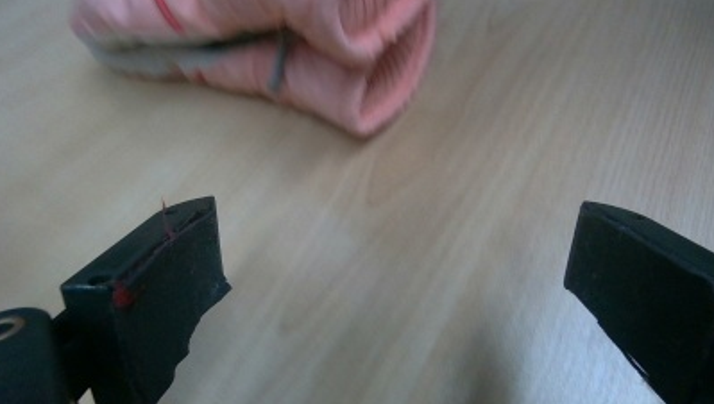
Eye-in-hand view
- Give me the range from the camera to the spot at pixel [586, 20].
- approx. 8.4 inches
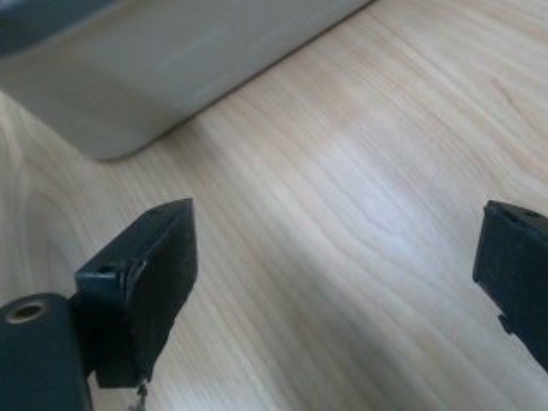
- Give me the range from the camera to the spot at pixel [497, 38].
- approx. 7.6 inches
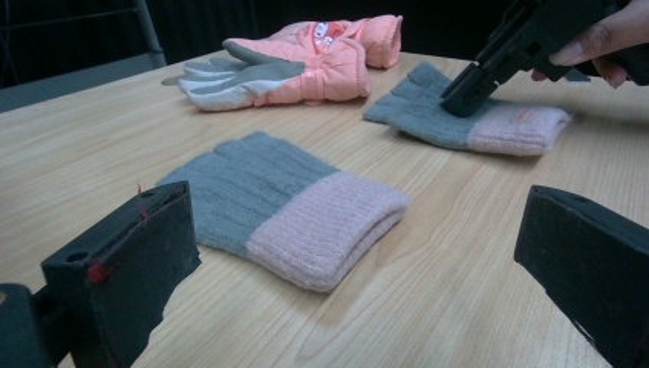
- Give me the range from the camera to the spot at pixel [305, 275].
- approx. 6.0 inches
